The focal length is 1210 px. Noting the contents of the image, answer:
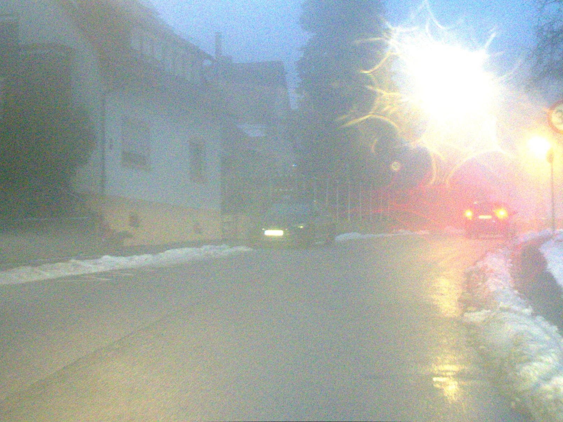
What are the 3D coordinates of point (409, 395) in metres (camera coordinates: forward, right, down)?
(9.22, 0.98, 1.40)

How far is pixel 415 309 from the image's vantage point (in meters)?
16.1

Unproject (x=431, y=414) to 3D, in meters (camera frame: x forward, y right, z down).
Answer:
(8.48, 1.06, 1.42)

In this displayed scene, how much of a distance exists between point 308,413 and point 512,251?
61.8ft

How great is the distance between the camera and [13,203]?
964 inches

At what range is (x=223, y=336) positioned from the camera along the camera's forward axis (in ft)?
42.5

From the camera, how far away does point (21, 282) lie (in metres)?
19.4

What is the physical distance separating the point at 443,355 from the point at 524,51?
9119 mm

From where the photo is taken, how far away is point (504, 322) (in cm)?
1348

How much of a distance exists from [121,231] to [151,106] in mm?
4971

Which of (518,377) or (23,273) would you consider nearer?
(518,377)

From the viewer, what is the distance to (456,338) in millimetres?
12646

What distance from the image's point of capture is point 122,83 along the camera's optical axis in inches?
1291

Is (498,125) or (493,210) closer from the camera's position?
(498,125)

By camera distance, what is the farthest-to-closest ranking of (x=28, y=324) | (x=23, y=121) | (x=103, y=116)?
(x=103, y=116) → (x=23, y=121) → (x=28, y=324)

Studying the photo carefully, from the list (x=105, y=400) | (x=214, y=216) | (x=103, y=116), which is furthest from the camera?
(x=214, y=216)

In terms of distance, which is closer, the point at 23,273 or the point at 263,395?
the point at 263,395

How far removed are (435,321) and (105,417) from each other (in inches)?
264

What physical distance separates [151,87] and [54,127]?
28.6 ft

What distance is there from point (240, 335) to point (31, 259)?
39.5 feet

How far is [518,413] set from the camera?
27.5 ft

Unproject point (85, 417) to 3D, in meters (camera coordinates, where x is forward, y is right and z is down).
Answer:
(8.12, -1.32, 1.38)

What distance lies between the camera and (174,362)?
429 inches
